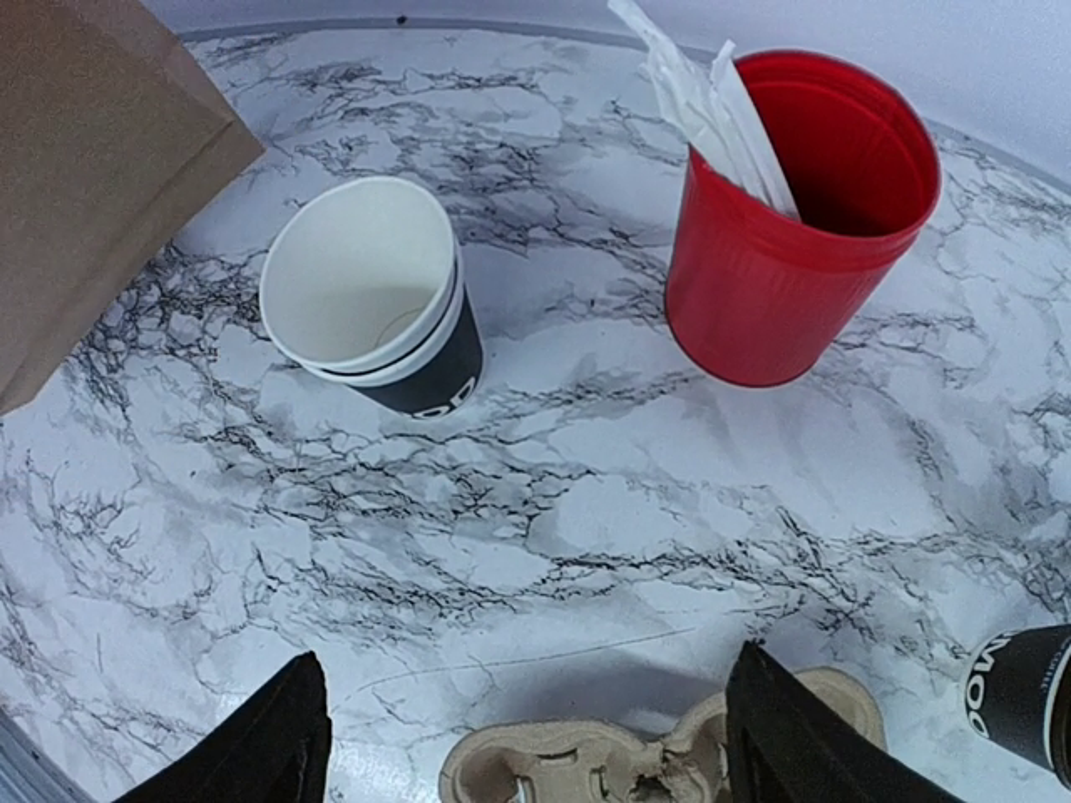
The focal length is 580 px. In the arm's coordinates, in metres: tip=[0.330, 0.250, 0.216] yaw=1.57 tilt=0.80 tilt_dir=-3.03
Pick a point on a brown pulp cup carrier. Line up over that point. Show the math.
Brown pulp cup carrier: at (574, 762)
Going straight down, the gripper lands at: (570, 624)
Gap right in the image ≈ 0.002 m
Gap up in the image ≈ -0.076 m
Image right, in the arm's axes = (cos(yaw), sin(yaw)) = (cos(1.57), sin(1.57)) = (0.001, 1.000)
Image up, in the arm's axes = (-sin(yaw), cos(yaw)) = (-1.000, 0.001)
Move = gap right × image right + gap up × image up = 0.002 × (0.001, 1.000) + (-0.076) × (-1.000, 0.001) = (0.076, 0.002) m
Target = tip + move = (0.330, 0.250) + (0.076, 0.002) = (0.406, 0.252) m
Distance to move = √(0.076² + 0.002²) = 0.076 m
Lined up before moving (within 0.02 m)? 0.076 ≥ 0.02, so no
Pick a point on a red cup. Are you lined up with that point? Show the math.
Red cup: at (763, 285)
Going straight down, the gripper lands at: (570, 624)
Gap right in the image ≈ 0.087 m
Gap up in the image ≈ 0.130 m
Image right, in the arm's axes = (cos(yaw), sin(yaw)) = (cos(1.57), sin(1.57)) = (0.001, 1.000)
Image up, in the arm's axes = (-sin(yaw), cos(yaw)) = (-1.000, 0.001)
Move = gap right × image right + gap up × image up = 0.087 × (0.001, 1.000) + 0.130 × (-1.000, 0.001) = (-0.130, 0.087) m
Target = tip + move = (0.330, 0.250) + (-0.130, 0.087) = (0.200, 0.337) m
Distance to move = √((-0.130)² + 0.087²) = 0.156 m
Lined up (within 0.02 m)? 0.156 ≥ 0.02, so no
